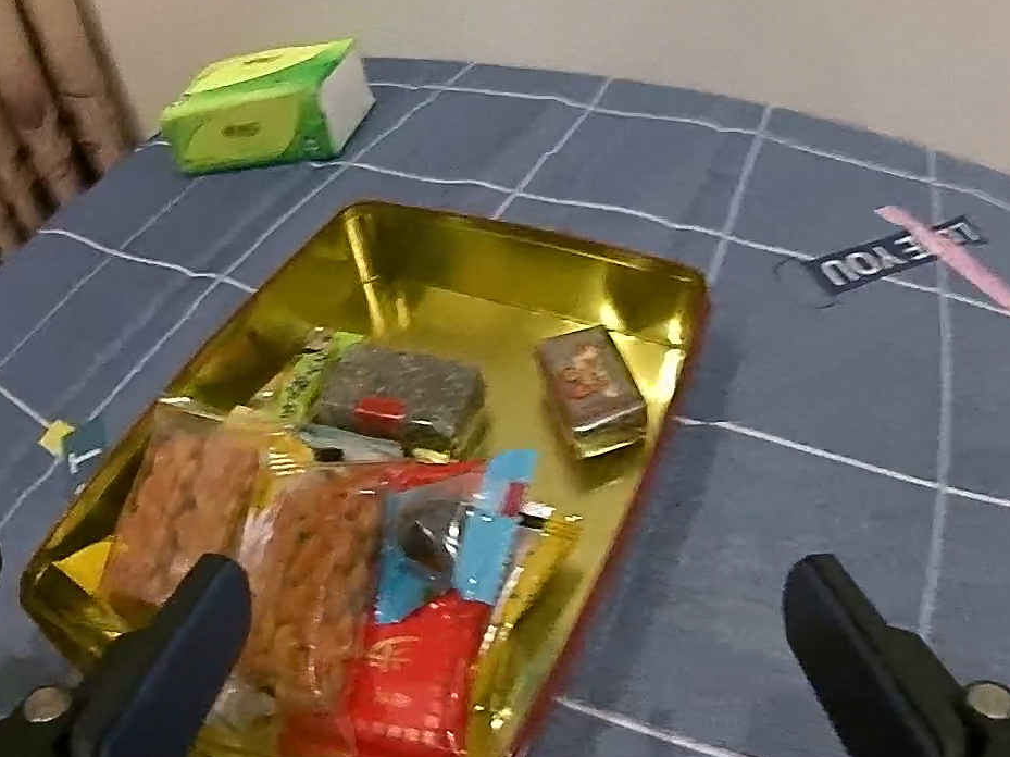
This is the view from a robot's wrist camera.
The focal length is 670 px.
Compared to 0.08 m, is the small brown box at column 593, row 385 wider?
no
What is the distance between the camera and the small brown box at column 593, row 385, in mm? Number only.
253
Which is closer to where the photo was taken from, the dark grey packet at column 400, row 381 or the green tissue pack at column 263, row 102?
dark grey packet
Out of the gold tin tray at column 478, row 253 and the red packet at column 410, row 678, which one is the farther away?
gold tin tray
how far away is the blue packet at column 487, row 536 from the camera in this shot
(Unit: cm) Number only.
16.8
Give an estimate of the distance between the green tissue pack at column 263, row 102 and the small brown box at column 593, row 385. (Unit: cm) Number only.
31.5
